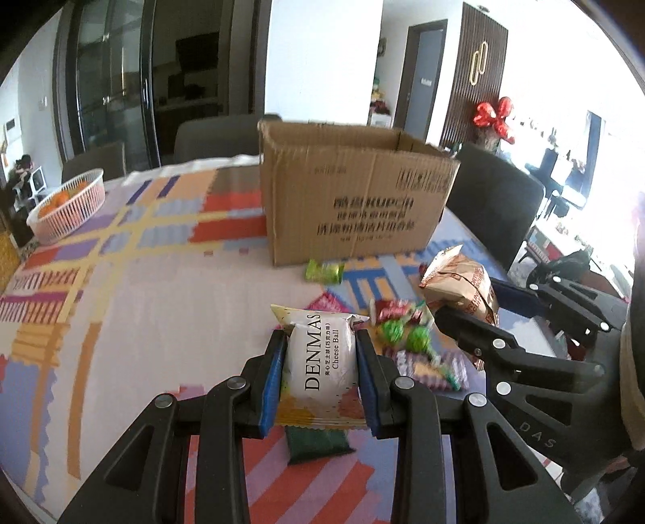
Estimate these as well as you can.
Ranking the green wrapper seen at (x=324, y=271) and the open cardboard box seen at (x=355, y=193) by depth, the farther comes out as the green wrapper.
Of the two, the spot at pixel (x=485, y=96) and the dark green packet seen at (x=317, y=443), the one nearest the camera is the dark green packet seen at (x=317, y=443).
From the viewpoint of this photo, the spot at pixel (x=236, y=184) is 478mm away.
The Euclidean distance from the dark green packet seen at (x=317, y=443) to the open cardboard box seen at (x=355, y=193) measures 237mm.
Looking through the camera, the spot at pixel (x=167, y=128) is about 2453mm away.
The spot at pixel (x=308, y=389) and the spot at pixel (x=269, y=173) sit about 198mm from each other.
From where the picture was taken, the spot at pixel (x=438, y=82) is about 1810mm away.
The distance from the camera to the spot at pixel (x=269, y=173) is 223mm.
